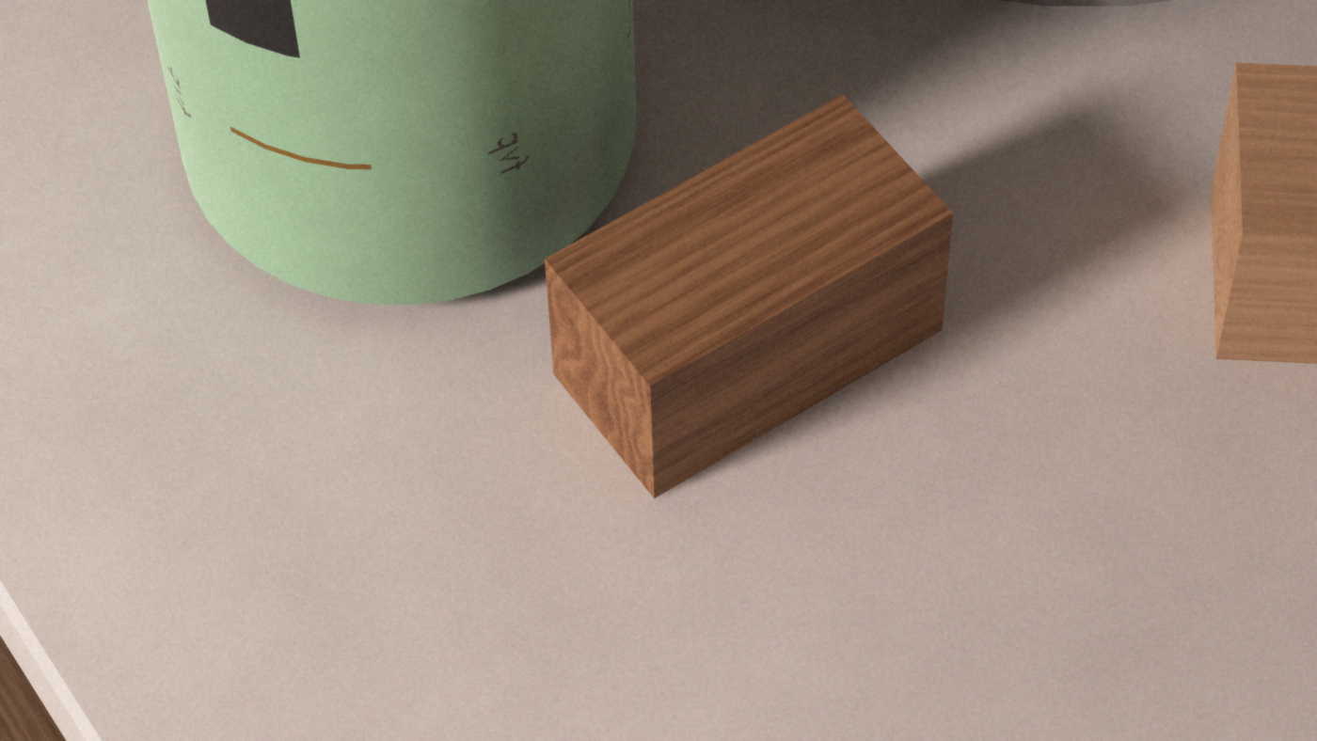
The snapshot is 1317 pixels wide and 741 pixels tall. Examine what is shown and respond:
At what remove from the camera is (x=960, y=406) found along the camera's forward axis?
2.003 feet

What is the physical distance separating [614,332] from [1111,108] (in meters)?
0.13

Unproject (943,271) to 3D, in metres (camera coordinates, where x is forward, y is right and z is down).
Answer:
(0.604, 0.052, -0.018)

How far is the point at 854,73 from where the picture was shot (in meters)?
0.66

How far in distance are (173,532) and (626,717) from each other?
3.55 inches

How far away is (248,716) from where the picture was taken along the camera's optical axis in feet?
1.89

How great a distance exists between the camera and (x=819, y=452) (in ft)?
1.99

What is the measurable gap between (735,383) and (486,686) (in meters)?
0.07

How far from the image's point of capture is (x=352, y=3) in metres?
0.55

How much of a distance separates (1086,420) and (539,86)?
11.8 centimetres

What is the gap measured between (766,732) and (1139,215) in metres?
0.13

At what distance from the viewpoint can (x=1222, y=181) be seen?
24.35 inches

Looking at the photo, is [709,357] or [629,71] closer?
[709,357]

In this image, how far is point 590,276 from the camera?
1.916 feet

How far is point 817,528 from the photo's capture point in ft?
1.96

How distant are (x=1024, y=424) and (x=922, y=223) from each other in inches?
1.78

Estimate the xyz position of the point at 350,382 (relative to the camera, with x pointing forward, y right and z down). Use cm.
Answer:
(61.6, -5.7, 0.2)

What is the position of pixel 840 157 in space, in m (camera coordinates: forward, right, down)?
(0.598, 0.033, -0.038)

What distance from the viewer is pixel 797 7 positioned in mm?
666
